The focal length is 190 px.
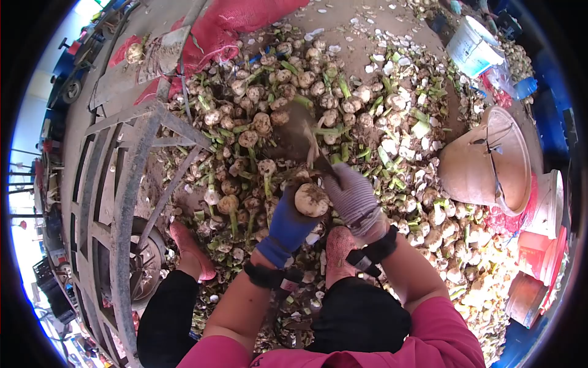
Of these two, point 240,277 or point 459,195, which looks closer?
point 240,277

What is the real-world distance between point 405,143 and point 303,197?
16.72 inches

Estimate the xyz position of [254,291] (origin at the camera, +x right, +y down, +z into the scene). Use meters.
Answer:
(-0.070, 0.167, 0.277)

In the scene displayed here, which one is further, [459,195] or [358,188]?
[459,195]

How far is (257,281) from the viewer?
286 millimetres

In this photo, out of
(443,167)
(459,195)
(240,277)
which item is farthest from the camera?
(443,167)

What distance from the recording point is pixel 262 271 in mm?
289

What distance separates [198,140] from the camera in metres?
0.454

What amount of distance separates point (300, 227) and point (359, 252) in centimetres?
11.4

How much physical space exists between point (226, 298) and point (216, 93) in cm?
66.1

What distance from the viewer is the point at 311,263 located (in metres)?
0.532

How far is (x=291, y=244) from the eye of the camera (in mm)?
301

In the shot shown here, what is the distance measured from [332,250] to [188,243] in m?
0.448

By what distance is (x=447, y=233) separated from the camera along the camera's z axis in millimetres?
403

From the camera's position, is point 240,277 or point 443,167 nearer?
point 240,277

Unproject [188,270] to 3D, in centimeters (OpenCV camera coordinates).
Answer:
(-31.3, 23.0, 44.6)

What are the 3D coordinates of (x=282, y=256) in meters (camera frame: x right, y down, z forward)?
(-0.023, 0.109, 0.299)

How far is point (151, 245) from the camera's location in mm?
518

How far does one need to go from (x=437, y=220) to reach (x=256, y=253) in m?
0.492

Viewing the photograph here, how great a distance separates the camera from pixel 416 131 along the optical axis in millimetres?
491

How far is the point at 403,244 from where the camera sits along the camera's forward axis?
0.275 metres

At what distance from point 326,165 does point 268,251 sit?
0.566ft

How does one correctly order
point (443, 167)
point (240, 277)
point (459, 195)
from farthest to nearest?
point (443, 167)
point (459, 195)
point (240, 277)
